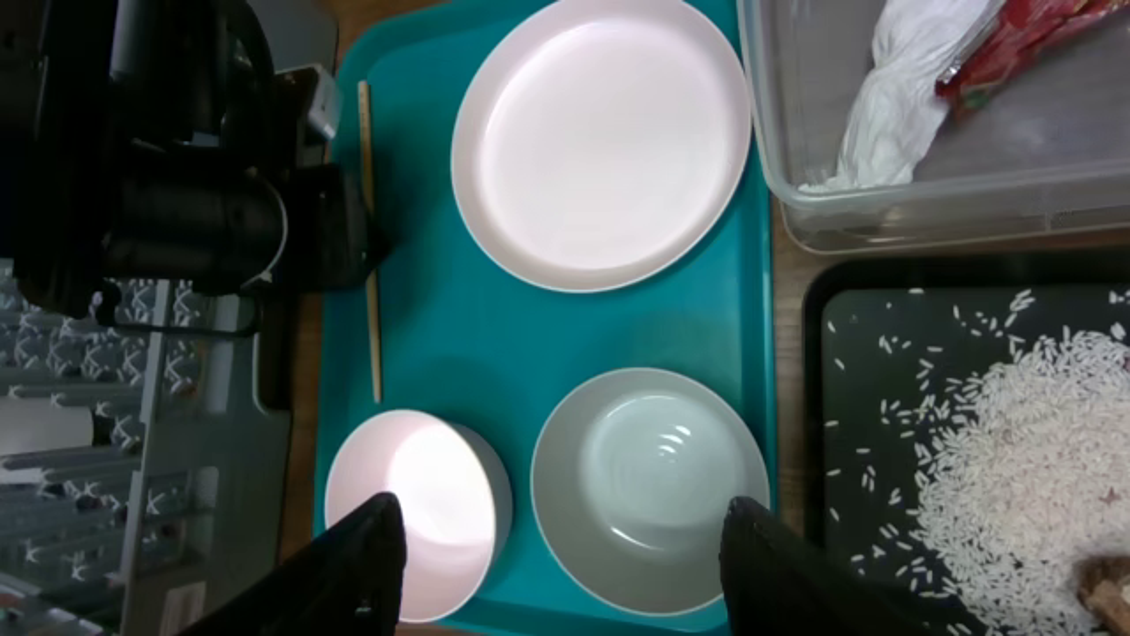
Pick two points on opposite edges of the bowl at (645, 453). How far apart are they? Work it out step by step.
Physical size: about 12.2 cm
Opposite edges: (591, 593), (697, 384)
Size in the image = sqrt((697 - 591)^2 + (593 - 384)^2) = 234 px
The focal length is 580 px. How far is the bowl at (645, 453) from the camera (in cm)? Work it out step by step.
Depth = focal length * physical size / size in the image = 580 * 12.2 / 234 = 30.2 cm
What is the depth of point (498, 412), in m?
0.369
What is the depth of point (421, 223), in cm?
40.6
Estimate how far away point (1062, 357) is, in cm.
26.2
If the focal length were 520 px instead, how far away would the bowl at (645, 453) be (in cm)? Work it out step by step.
Depth = focal length * physical size / size in the image = 520 * 12.2 / 234 = 27.1 cm
